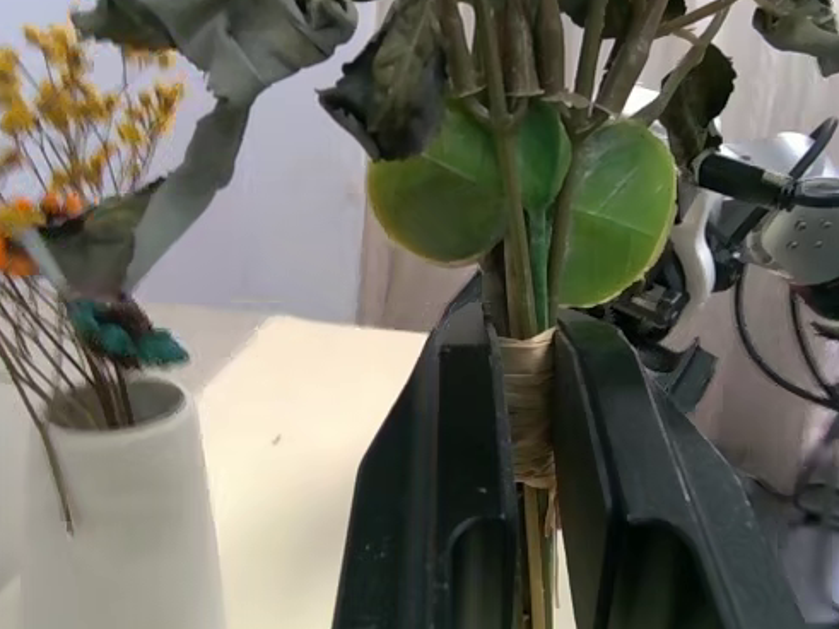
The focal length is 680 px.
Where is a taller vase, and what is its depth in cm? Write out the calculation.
Location: (120, 595)
Endpoints: (26, 531), (214, 531)
Size in pixels = 214 - 26 = 188 px
True size ≈ 7.0 cm
Depth = focal length * true size / size in pixels = 680 * 7.0 / 188 = 25.3 cm
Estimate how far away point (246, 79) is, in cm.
8.7
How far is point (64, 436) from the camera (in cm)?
23.7
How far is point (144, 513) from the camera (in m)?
0.249
